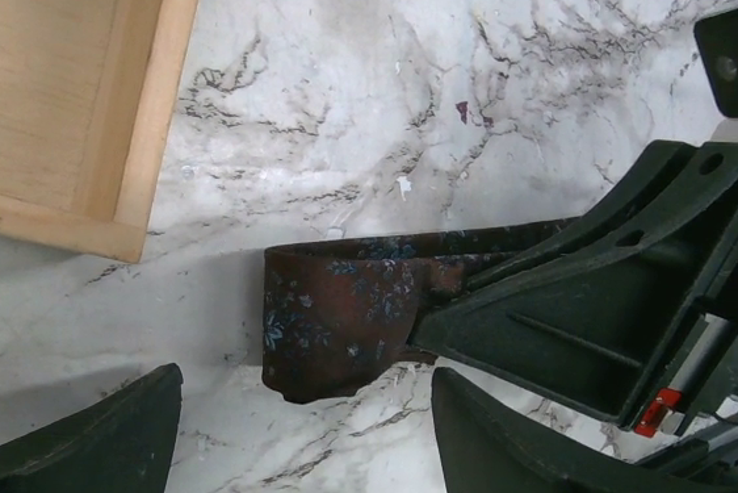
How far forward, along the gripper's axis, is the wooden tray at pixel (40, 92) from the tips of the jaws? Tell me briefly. About 0.044 metres.
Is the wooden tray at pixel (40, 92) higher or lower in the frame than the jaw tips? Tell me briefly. In the frame, the wooden tray at pixel (40, 92) appears higher than the jaw tips.
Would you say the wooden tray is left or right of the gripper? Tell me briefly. Left!
